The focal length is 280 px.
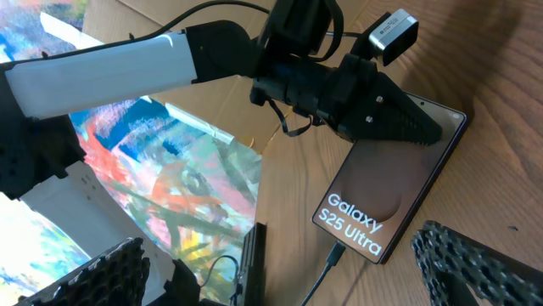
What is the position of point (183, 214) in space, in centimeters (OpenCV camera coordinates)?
(-35.6, 26.3, 114.8)

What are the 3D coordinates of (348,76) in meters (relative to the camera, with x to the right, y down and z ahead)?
(0.072, -0.068, 0.251)

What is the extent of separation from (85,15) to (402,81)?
2.689 ft

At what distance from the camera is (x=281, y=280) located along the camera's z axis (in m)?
0.419

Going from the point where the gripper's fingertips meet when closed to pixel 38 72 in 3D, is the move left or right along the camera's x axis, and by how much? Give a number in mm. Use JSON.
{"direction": "left", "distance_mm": 213}

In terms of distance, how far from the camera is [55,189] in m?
0.288

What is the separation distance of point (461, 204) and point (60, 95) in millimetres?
370

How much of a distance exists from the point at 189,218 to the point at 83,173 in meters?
0.880

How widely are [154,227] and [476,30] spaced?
49.54 inches

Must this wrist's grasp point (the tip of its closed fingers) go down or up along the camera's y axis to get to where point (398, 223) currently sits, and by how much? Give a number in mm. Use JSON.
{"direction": "down", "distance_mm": 31}

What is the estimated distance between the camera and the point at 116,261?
7.8cm

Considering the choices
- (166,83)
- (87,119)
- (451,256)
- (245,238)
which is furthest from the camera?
(87,119)

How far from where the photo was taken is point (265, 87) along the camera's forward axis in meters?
0.311

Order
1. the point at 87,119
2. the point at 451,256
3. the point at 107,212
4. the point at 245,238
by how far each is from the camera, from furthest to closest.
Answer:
the point at 87,119 > the point at 245,238 > the point at 107,212 > the point at 451,256

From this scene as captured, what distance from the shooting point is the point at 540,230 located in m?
0.168

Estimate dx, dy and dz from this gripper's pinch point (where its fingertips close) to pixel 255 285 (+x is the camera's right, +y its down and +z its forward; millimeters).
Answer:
(-22, 190, 368)

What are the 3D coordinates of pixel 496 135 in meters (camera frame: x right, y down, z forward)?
(0.184, -0.013, 0.219)

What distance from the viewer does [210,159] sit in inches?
38.41

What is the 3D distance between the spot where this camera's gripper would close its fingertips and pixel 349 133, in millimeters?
191

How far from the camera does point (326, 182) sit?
43.4 centimetres

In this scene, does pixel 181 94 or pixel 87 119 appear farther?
pixel 87 119

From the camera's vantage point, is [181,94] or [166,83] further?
[181,94]

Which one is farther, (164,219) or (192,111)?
(164,219)

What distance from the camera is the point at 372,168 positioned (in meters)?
0.264

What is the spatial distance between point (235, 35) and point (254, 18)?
0.480 m

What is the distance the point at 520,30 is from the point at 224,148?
0.802 m

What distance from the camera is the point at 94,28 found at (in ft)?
2.448
